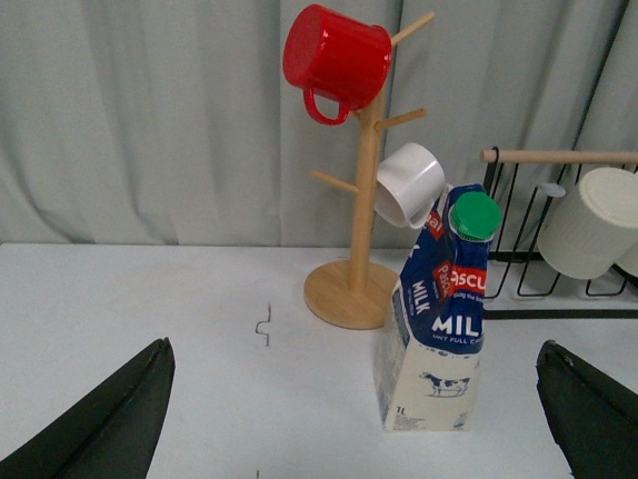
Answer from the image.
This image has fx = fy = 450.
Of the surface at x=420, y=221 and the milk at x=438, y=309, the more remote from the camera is the surface at x=420, y=221.
